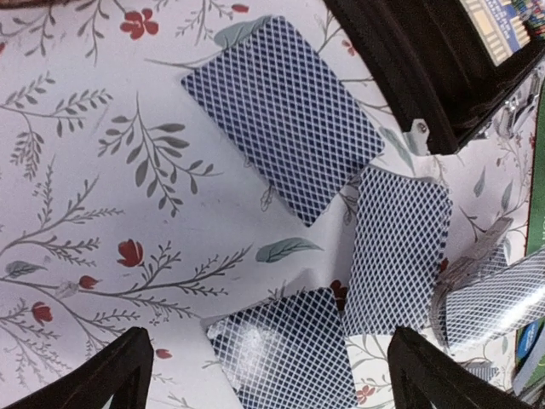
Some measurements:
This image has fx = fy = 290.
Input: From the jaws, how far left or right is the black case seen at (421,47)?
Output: right by 8.8 cm
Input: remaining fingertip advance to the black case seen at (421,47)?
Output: 10.3 cm
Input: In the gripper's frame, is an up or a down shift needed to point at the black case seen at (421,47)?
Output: up
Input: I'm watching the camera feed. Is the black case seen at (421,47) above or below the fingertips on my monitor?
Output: above
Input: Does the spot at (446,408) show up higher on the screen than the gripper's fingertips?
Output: no
